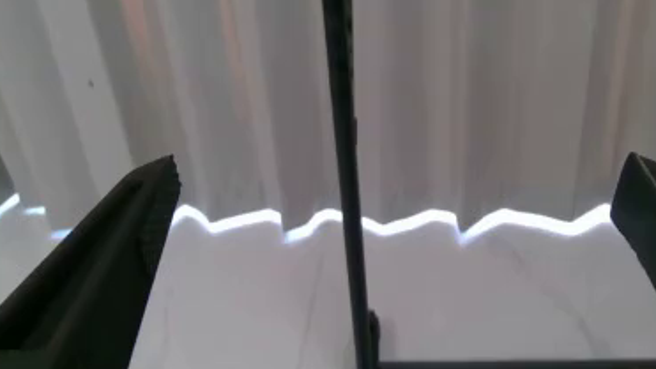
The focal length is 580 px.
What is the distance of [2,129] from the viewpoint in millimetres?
1433

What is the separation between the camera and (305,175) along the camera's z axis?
137.1 cm

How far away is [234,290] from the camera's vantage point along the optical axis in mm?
1196

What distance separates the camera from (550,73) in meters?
1.191

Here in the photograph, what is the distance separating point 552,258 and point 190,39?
2.973 feet

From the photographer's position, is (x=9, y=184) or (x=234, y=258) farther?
(x=9, y=184)

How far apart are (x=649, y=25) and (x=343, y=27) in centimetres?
85.6

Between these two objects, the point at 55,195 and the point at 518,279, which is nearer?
the point at 518,279

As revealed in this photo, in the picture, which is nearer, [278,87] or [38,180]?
[278,87]

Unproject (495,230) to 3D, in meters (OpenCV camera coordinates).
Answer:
(0.387, 0.106, 1.301)

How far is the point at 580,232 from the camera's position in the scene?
1.273 metres

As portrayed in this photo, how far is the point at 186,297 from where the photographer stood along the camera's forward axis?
119.1 centimetres

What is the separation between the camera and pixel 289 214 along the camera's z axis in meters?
1.383

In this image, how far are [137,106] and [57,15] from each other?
247mm

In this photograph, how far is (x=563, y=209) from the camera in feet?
4.375

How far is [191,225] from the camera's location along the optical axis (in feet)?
4.641

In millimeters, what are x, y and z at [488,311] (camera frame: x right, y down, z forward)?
(310, 245, 1086)

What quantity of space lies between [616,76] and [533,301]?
0.511 m

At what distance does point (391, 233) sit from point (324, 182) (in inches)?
8.00

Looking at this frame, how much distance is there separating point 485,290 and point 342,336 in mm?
306

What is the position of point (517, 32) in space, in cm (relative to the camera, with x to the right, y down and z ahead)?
(38.9, -31.1, 116.1)
